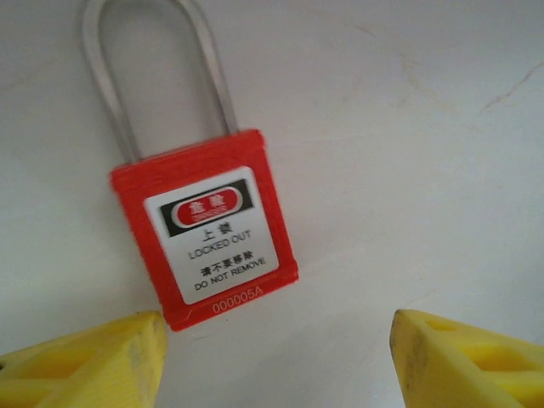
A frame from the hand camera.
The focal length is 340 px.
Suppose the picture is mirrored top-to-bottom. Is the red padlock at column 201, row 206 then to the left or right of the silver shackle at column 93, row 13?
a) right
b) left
a)
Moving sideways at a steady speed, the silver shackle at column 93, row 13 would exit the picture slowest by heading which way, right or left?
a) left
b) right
b)
